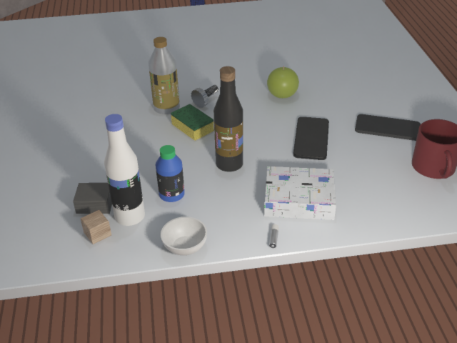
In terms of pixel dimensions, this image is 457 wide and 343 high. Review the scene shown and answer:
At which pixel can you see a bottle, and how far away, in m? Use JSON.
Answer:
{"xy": [163, 78], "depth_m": 1.404}

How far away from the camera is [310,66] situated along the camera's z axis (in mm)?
1633

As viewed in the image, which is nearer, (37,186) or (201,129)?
(37,186)

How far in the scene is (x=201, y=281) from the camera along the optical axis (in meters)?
1.979

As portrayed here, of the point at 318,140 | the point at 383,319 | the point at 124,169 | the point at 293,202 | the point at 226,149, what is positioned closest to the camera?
the point at 124,169

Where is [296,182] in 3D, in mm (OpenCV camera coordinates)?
(136, 22, 1206)

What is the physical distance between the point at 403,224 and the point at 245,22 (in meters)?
0.918

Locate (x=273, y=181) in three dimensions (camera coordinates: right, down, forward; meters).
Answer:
(0.090, 0.021, 1.209)

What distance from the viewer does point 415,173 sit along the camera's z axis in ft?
4.205

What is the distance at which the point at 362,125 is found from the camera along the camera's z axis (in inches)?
55.29

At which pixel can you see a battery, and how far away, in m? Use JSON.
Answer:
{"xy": [273, 236], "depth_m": 1.128}

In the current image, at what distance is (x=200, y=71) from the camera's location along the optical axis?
1.623 meters

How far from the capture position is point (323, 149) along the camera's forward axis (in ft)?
4.385

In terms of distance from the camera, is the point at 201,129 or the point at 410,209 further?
the point at 201,129

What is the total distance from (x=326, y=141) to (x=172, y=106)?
380 mm

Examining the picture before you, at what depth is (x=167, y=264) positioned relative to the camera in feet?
3.601

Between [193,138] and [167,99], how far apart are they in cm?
13.2

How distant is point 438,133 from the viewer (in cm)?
129.9

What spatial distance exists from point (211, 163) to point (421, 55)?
2.401 ft
